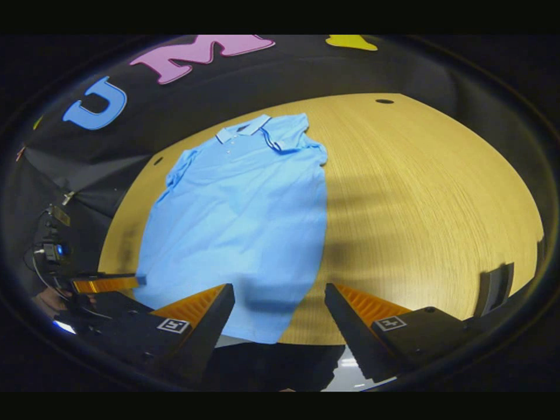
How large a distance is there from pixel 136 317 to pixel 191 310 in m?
0.038

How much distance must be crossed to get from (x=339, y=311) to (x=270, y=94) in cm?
69.1

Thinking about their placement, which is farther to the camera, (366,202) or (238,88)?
(238,88)

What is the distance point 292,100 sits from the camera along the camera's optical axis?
56.4cm

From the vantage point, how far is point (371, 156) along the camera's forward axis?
28.9 cm

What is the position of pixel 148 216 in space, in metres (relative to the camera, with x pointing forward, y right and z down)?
(0.410, -0.351, 0.018)

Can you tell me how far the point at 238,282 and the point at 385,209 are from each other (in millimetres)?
224

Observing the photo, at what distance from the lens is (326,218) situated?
244 millimetres

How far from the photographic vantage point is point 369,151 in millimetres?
298

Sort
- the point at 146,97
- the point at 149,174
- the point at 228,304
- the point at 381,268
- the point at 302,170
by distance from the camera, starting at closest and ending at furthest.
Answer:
the point at 228,304, the point at 381,268, the point at 302,170, the point at 146,97, the point at 149,174

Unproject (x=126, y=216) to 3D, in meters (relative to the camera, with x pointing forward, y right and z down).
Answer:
(0.484, -0.530, 0.022)

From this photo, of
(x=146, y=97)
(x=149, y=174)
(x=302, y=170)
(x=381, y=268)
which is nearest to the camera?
(x=381, y=268)

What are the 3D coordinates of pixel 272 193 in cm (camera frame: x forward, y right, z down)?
(29.8, -1.2, -2.9)

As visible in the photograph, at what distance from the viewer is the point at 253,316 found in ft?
0.623

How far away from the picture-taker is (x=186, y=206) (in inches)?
14.12

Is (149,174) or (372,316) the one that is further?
(149,174)

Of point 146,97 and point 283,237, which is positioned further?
point 146,97

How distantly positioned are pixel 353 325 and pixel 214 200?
31.8cm

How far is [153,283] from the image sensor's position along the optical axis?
26.3 cm

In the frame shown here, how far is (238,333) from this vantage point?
178 millimetres

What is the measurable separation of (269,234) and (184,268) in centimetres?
15.7

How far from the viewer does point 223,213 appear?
307 mm

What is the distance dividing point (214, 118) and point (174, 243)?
0.576 meters
